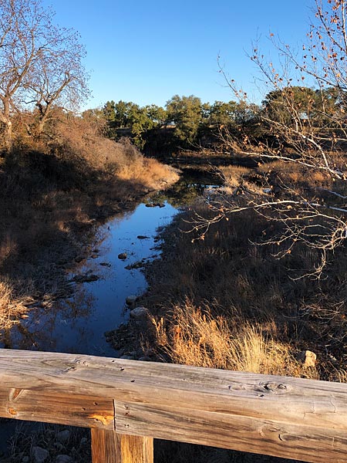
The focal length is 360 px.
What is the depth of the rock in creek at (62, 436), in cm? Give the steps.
Edge pixels: (55, 436), (70, 436)
Physical size ≈ 19.7 cm
Size in the image = 70 - 55 = 15 px
Distance from the camera = focal length * physical size / size in the image = 360 * 19.7 / 15 = 472.8 cm
